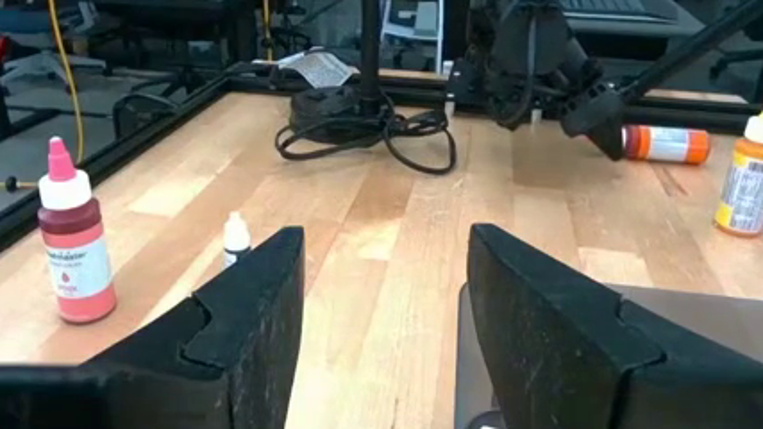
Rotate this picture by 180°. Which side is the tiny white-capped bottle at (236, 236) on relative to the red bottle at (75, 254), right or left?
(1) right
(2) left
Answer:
2
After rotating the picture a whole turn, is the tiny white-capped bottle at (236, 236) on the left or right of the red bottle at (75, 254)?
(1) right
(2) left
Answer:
1
